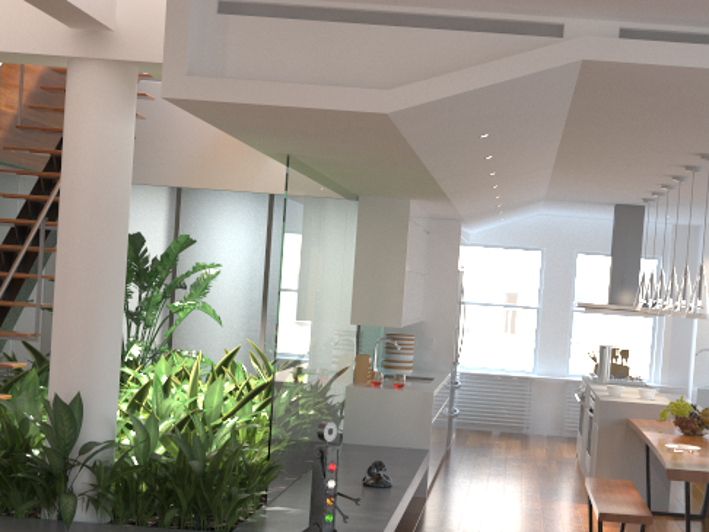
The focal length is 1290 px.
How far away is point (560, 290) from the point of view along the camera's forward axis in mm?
14761

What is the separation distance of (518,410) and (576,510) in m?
5.22

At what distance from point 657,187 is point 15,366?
5148 mm

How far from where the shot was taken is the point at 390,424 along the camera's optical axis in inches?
388

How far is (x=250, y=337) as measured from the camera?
10.7m

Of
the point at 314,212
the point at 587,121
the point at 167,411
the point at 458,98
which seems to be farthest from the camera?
the point at 314,212

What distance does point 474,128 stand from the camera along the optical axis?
6.13m

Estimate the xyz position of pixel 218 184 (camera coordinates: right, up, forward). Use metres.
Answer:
(-1.08, 0.65, 10.66)

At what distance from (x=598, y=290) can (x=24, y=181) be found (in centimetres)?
722

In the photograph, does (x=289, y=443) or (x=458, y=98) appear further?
(x=289, y=443)

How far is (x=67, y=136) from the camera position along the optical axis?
6428mm

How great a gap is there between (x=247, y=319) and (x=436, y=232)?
2460mm

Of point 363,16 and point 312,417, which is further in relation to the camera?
point 312,417

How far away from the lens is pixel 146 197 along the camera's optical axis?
10819 mm

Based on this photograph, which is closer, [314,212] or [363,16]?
[363,16]

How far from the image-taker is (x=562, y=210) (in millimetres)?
13662

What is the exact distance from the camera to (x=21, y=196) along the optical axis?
8.60 metres

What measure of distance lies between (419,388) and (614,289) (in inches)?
112

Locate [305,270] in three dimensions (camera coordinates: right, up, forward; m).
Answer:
(-0.28, -0.03, 7.79)

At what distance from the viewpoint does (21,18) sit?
640 centimetres

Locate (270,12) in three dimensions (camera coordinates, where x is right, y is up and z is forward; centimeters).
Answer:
(-32, 100, 529)

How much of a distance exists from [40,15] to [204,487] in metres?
2.36

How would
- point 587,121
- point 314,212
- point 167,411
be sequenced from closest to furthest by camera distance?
point 587,121
point 167,411
point 314,212
